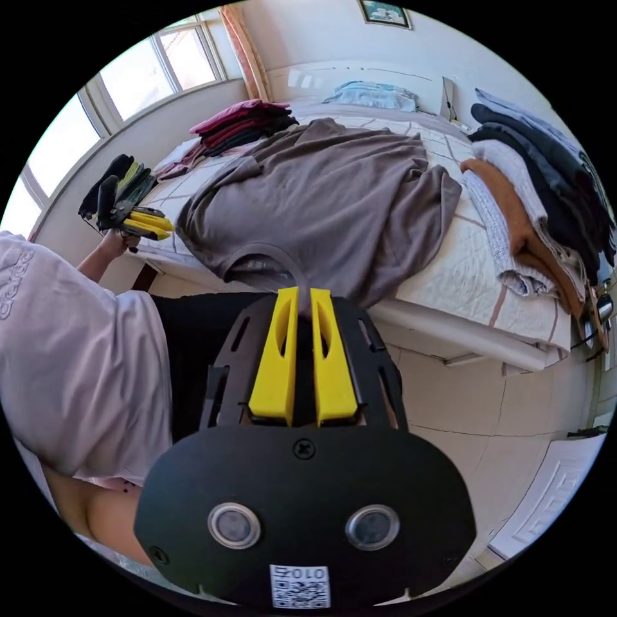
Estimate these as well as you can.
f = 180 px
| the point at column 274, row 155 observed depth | 37.9 cm. |
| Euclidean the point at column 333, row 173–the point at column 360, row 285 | 26.4 cm. |
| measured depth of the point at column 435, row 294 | 24.7 cm. |
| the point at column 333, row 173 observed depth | 31.8 cm. |
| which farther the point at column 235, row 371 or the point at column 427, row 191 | The point at column 427, row 191. |
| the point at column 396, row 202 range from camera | 25.9 cm. |
